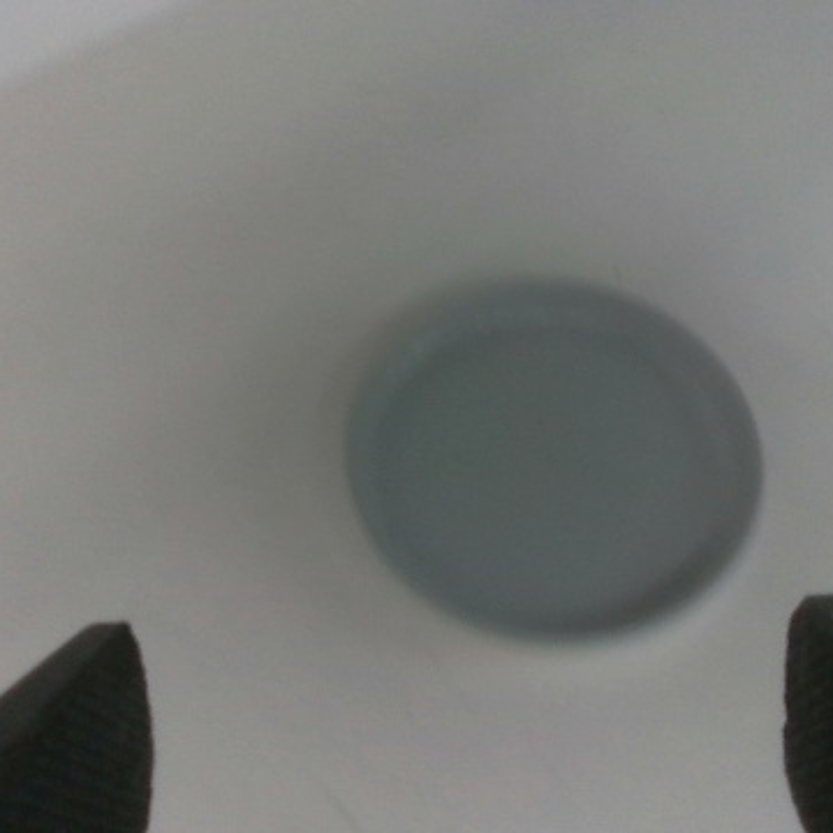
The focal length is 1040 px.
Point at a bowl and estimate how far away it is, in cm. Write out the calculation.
Pixel: (556, 454)
Edges: (348, 460), (760, 460)
Size in the image = 760 - 348 = 412 px
Real size ~ 18.1 cm
Depth = focal length * real size / size in the image = 1040 * 18.1 / 412 = 45.7 cm
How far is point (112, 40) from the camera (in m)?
0.65
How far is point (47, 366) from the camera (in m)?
0.51
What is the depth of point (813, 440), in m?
0.48
